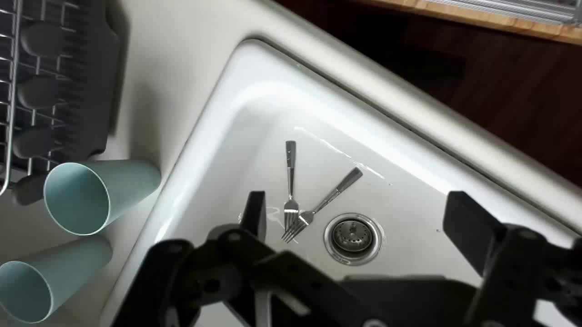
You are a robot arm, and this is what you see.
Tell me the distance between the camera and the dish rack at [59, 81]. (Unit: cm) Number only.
44.1
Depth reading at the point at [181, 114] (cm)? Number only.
48.5
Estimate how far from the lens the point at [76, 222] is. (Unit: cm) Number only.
41.2
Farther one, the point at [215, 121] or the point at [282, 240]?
point at [282, 240]
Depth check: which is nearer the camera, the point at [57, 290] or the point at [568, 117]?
point at [57, 290]
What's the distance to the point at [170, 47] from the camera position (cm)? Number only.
46.8
